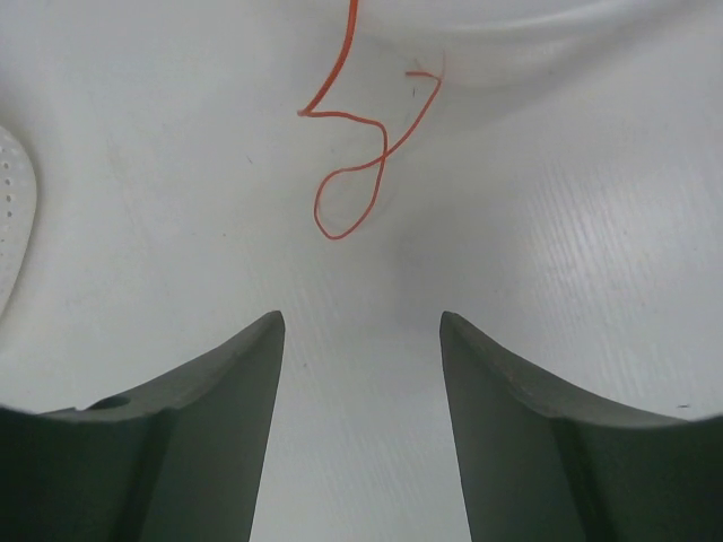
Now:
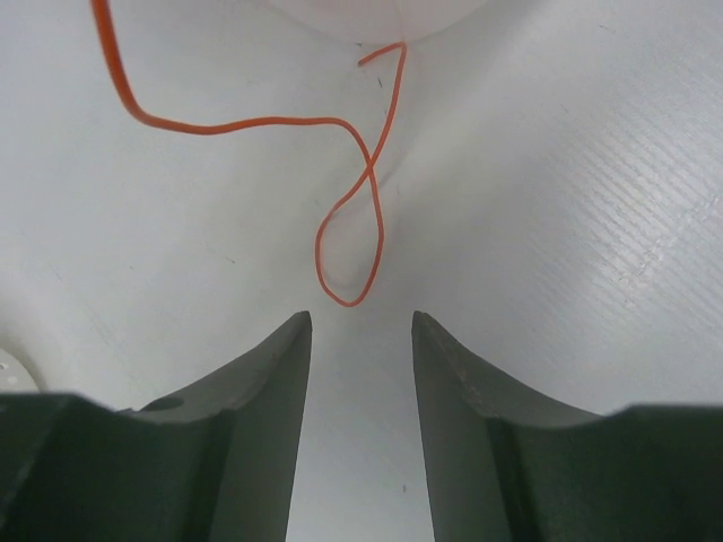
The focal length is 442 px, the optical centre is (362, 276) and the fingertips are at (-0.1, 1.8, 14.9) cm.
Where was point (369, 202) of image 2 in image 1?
[373, 178]
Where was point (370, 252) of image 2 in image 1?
[361, 208]
